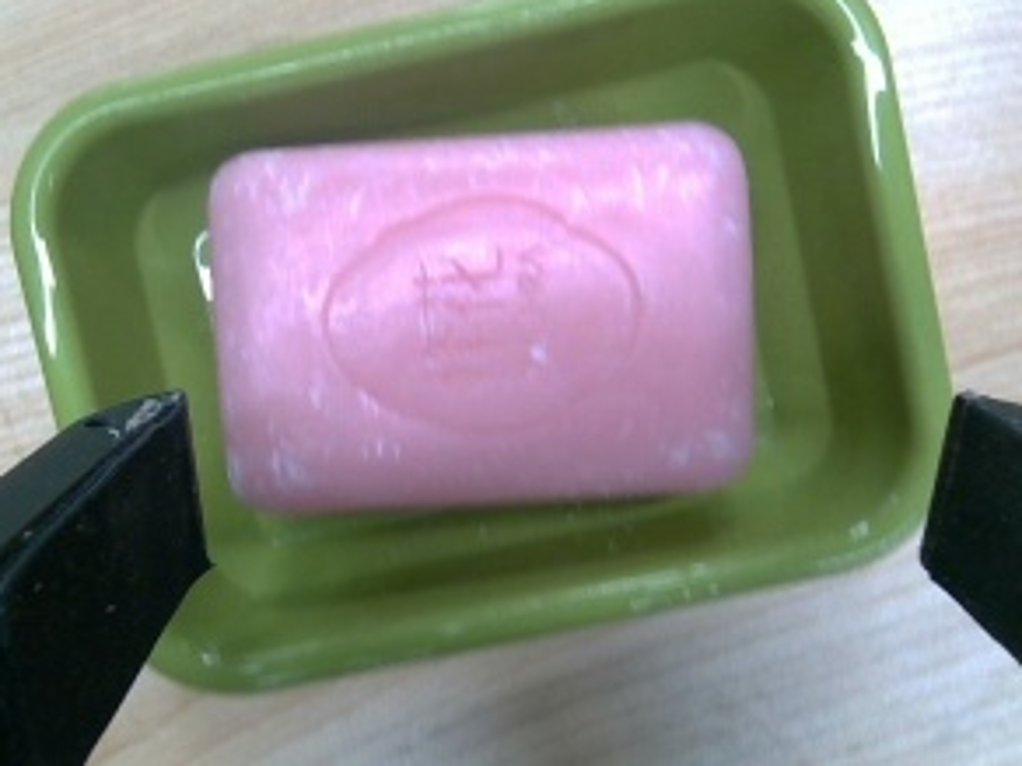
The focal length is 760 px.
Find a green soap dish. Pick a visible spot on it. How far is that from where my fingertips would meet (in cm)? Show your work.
Where the fingertips would meet: pixel (552, 453), depth ~ 11.2 cm
Green soap dish: pixel (488, 568), depth ~ 12.2 cm
Forward = object depth - fingertip depth = 12.2 - 11.2 = 1.0 cm
Right of the fingertips ~ -0.9 cm
Down from the fingertips ~ 1.9 cm
Straight-line distance = sqrt(forward**2 + right**2 + down**2) = sqrt(1.0**2 + (-0.9)**2 + 1.9**2) = 2.3 cm
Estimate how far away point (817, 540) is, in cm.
11.0
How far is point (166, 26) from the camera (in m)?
0.141
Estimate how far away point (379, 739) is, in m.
0.149
